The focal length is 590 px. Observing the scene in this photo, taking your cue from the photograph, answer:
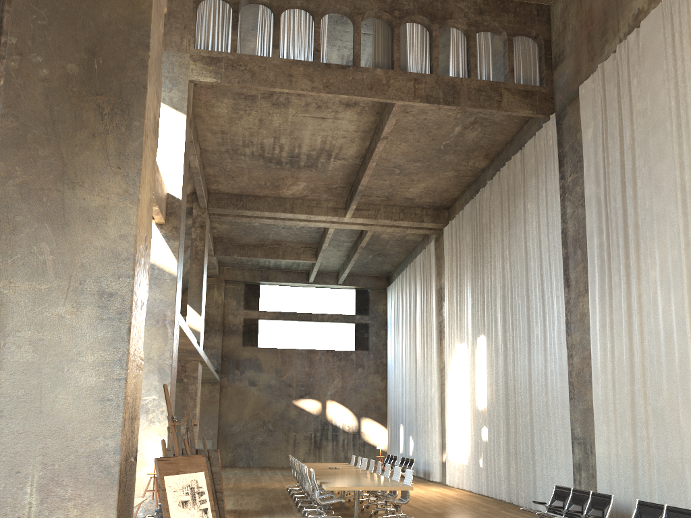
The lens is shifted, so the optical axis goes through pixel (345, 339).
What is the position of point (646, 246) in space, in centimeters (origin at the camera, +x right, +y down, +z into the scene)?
(494, -152, 973)

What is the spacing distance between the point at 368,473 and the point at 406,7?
34.6 feet

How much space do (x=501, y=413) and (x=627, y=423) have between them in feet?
17.6

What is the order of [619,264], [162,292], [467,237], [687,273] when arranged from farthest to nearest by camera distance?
[467,237]
[162,292]
[619,264]
[687,273]

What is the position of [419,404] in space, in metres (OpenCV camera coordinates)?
(2.83, 2.50, 22.69)

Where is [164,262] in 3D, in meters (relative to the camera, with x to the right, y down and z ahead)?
(-3.50, -1.48, 11.47)

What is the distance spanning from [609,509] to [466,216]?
11153 mm

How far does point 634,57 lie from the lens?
10198mm

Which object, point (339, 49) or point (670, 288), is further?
point (339, 49)

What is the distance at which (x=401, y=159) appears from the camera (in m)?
16.8

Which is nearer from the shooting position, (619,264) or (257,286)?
(619,264)

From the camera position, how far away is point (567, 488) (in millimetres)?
10462

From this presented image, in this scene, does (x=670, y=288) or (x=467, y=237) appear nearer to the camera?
(x=670, y=288)

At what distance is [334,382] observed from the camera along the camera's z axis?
2858 centimetres

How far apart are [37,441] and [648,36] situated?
35.5ft

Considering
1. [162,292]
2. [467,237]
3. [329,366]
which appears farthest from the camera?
[329,366]

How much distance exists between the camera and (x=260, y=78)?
12347 millimetres

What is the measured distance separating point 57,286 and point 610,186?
971 centimetres

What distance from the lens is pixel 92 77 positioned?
4.78m

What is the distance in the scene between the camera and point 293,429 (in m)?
27.9

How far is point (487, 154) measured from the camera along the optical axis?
1641cm

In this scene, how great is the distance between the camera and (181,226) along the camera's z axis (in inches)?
466

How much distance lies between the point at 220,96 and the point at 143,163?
9973 millimetres
